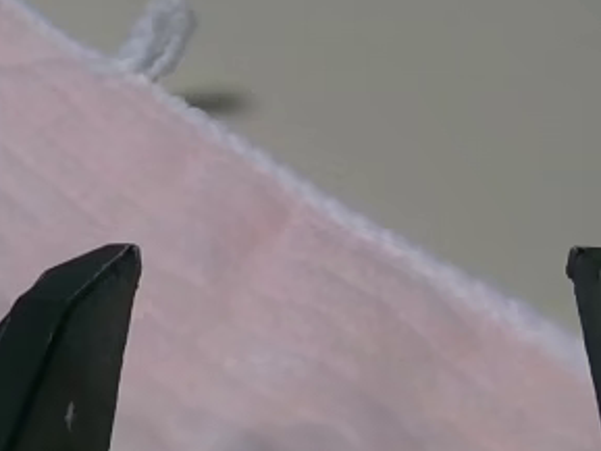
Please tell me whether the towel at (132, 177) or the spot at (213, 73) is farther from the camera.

The spot at (213, 73).

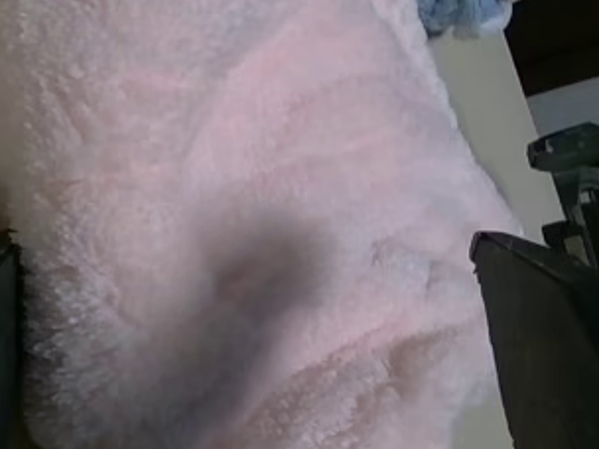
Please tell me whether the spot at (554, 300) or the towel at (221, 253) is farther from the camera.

The towel at (221, 253).

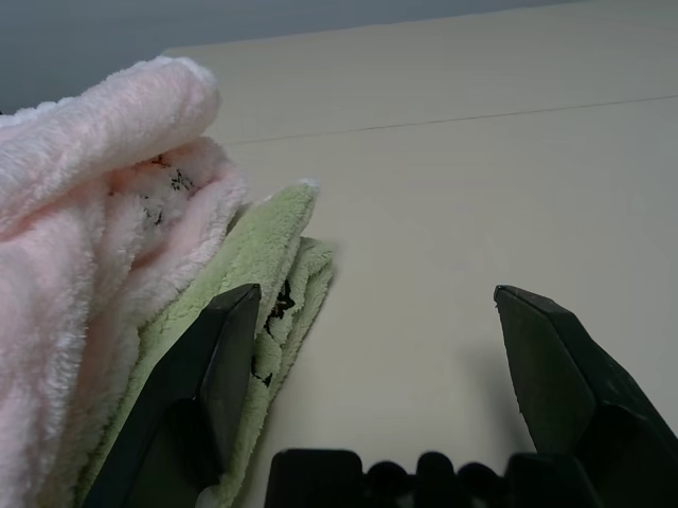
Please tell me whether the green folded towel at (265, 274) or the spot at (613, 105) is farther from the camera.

The spot at (613, 105).

